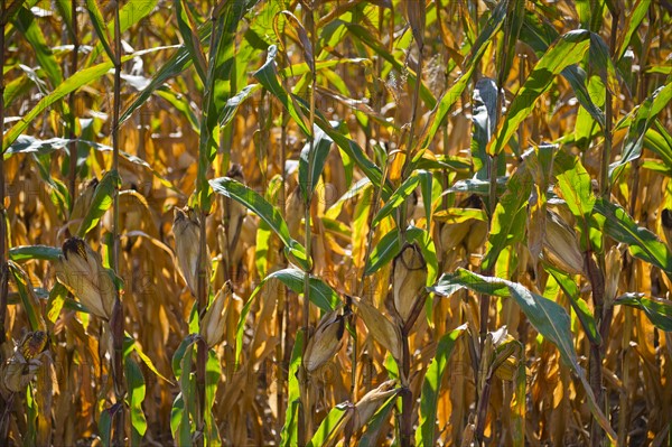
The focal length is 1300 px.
How long would the dried husk at <188, 245> be if I held it up to a ruler? Report lengths in m. No need to be exact. about 0.2 meters
The dried husk at <188, 245> less wide than 0.2 meters? yep
Give me the range from the camera to the dried husk at <188, 245>. Report lengths in m. No need to be exact. about 3.3 meters
Give an estimate of the distance between the green leaf at <540, 83> and the dried husk at <188, 245>. Report lengths in m. No need to be exact. about 1.0 meters
